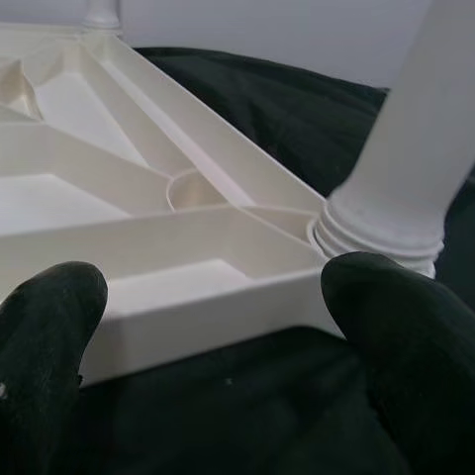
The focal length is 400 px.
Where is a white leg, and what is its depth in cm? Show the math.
Position in the image: (101, 17)
Endpoints: (86, 15), (118, 15)
Apparent size = 118 - 86 = 32 px
Actual size ~ 3.6 cm
Distance = focal length * actual size / apparent size = 400 * 3.6 / 32 = 45.0 cm
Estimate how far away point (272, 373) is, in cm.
13.8
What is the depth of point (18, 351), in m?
0.063
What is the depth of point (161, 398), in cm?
12.6
